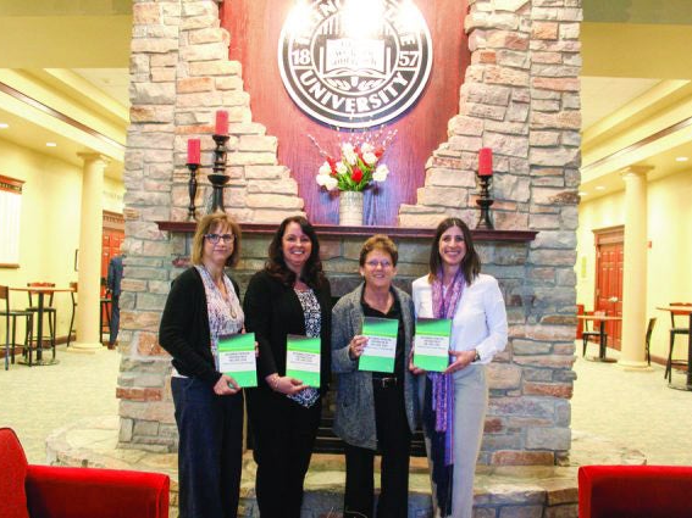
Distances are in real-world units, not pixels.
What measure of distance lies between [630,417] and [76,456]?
4.81 metres

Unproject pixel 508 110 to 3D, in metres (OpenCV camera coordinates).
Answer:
(0.97, -0.89, 3.44)

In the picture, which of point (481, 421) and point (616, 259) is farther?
point (616, 259)

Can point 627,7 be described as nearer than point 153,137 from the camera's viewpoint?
No

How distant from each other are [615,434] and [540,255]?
2.38 meters

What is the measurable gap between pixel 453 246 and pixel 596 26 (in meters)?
2.98

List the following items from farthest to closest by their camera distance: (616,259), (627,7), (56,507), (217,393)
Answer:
(616,259) > (627,7) > (217,393) > (56,507)

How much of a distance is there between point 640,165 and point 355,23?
6.28 meters

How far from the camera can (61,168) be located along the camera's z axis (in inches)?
366

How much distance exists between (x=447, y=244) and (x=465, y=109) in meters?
1.30

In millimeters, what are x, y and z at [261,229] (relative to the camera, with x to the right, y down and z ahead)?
(-469, -163, 3176)

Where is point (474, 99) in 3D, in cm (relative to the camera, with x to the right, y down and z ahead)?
(76, -95, 342)

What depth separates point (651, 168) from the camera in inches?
331

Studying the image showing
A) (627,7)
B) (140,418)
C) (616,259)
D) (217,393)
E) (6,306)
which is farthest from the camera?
(616,259)

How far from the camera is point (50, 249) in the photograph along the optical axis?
9062 millimetres

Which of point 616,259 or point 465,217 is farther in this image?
point 616,259

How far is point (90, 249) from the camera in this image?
8.43 metres

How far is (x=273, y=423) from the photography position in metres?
2.33

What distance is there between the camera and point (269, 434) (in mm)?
2317

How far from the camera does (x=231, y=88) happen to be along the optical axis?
347cm

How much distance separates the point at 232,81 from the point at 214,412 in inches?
82.1

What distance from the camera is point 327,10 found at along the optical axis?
3.59 m

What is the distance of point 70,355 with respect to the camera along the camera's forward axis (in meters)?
8.09
